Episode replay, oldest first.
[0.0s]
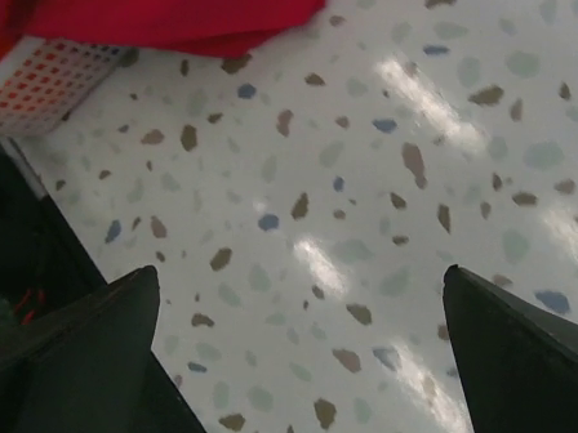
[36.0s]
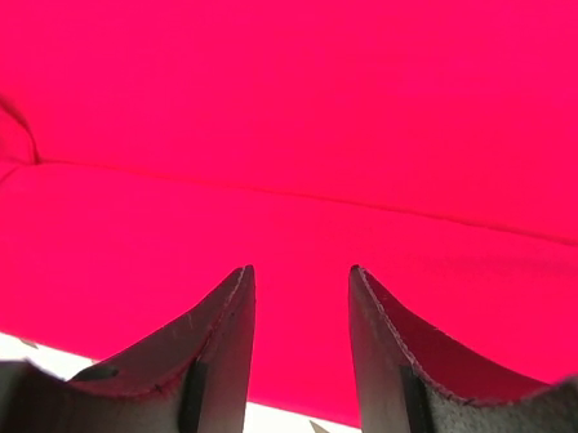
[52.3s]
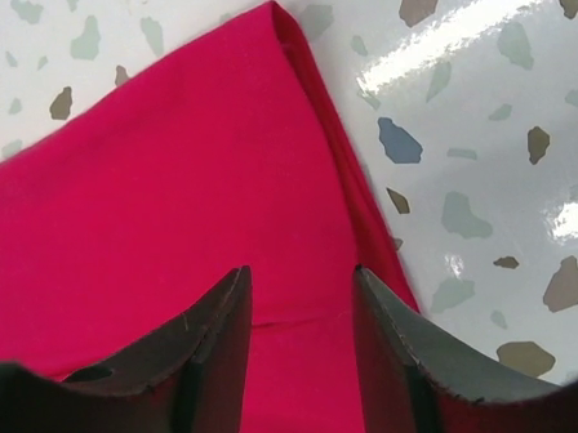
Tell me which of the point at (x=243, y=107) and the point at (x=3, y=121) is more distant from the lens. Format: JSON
{"estimate": "point at (x=3, y=121)"}
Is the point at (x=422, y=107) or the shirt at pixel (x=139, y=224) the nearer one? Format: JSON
{"estimate": "point at (x=422, y=107)"}
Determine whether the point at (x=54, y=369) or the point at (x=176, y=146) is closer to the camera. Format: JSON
{"estimate": "point at (x=176, y=146)"}
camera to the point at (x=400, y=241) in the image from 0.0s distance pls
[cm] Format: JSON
{"estimate_cm": 32.1}
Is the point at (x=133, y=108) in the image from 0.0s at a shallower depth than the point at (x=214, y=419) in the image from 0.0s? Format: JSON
{"estimate": false}
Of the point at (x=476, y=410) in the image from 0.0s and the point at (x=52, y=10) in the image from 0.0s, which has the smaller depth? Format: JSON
{"estimate": "point at (x=476, y=410) in the image from 0.0s"}
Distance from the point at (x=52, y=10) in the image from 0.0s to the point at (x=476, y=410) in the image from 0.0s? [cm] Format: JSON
{"estimate_cm": 29.6}
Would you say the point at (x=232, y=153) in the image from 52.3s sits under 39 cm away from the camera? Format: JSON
{"estimate": true}
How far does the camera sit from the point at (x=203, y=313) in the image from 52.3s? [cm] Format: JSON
{"estimate_cm": 10.6}
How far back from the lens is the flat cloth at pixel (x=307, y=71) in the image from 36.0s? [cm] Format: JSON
{"estimate_cm": 21.8}
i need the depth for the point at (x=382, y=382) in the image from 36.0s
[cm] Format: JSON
{"estimate_cm": 8.2}
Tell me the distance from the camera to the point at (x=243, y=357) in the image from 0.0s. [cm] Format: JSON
{"estimate_cm": 35.5}
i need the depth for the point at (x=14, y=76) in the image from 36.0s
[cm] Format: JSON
{"estimate_cm": 26.6}
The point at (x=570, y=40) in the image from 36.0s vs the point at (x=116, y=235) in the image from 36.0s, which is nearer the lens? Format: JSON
{"estimate": "point at (x=570, y=40) in the image from 36.0s"}
